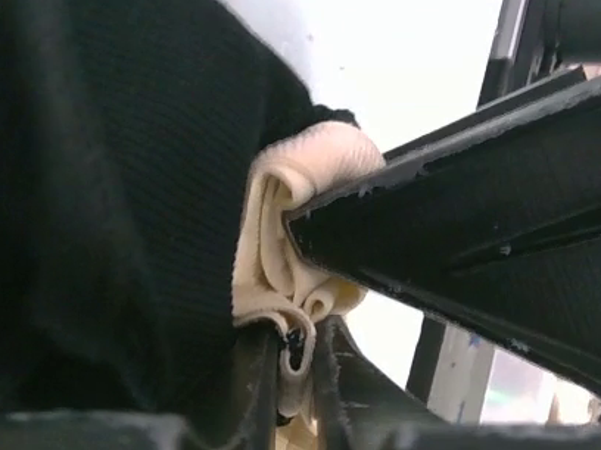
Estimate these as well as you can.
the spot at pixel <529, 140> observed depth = 11 cm
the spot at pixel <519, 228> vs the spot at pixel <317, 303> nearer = The spot at pixel <519, 228>
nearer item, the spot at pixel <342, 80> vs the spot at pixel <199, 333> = The spot at pixel <199, 333>
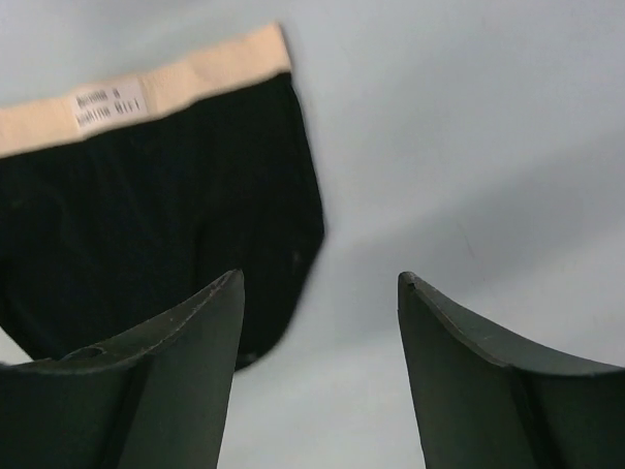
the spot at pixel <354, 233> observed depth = 29 cm
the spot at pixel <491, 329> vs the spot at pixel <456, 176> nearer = The spot at pixel <491, 329>
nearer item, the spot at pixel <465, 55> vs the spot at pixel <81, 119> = The spot at pixel <465, 55>
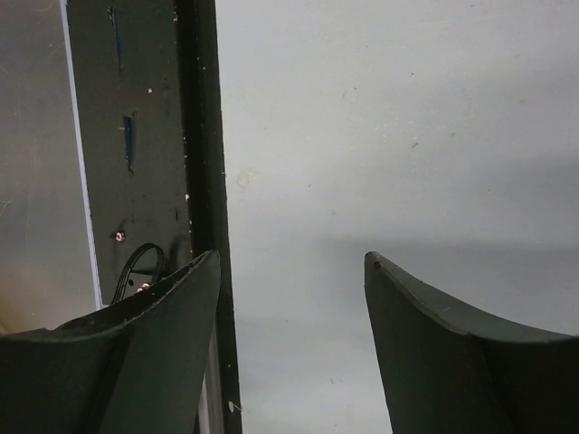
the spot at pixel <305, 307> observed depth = 25 cm
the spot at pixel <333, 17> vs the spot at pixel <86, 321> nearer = The spot at pixel <86, 321>
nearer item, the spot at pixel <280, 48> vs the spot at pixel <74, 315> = The spot at pixel <280, 48>
